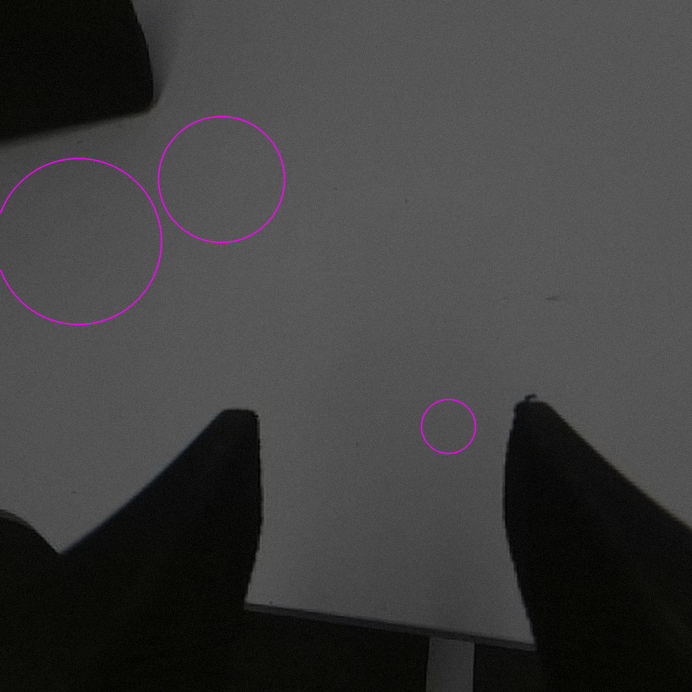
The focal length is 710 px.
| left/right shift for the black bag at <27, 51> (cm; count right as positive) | -18.2 |
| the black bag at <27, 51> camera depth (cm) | 37.6 |
